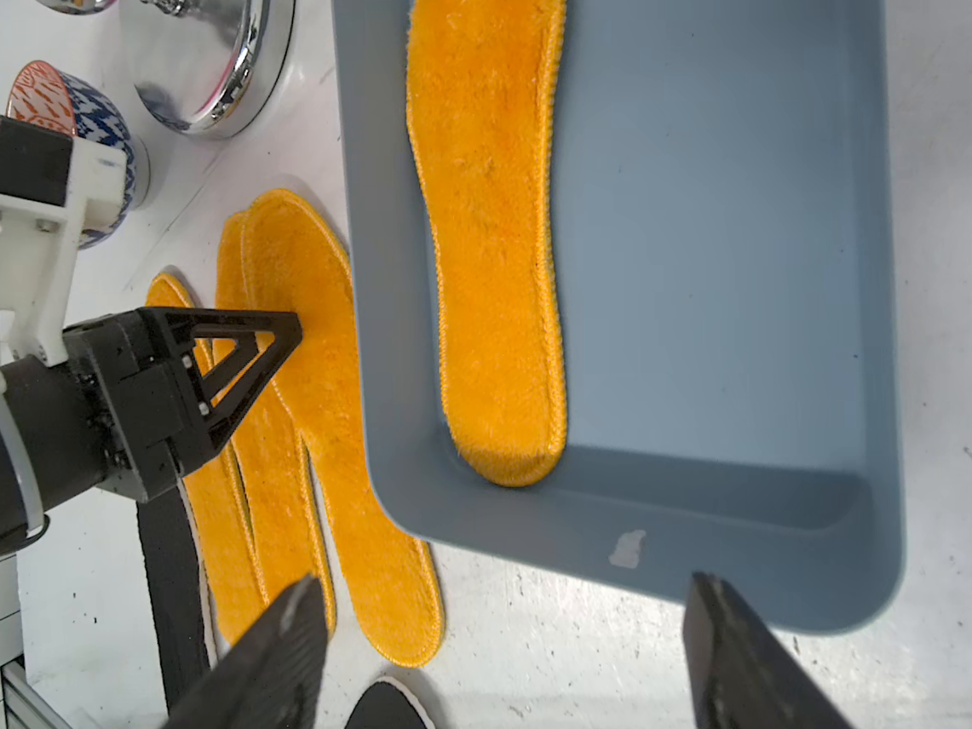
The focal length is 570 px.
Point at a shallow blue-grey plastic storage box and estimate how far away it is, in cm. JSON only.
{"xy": [719, 123], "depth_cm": 19.2}
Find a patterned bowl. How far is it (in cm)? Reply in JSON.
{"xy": [54, 99], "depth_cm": 37.0}
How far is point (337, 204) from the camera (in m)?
0.301
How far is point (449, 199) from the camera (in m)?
0.244
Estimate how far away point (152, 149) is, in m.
0.397
